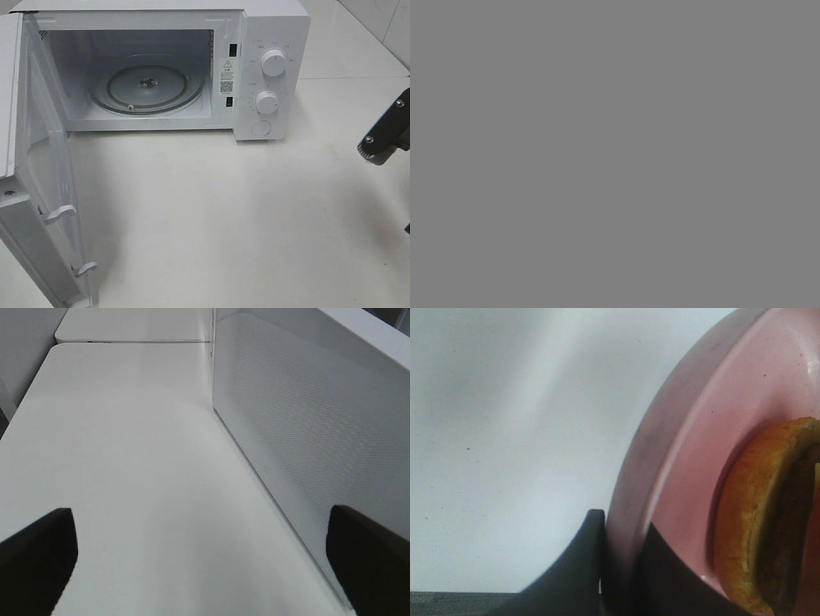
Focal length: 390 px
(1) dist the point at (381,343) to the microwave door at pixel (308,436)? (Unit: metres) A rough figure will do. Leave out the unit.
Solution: 0.11
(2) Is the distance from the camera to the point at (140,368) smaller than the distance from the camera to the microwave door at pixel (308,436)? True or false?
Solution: False
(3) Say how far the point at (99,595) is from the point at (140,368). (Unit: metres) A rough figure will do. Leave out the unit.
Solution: 0.37
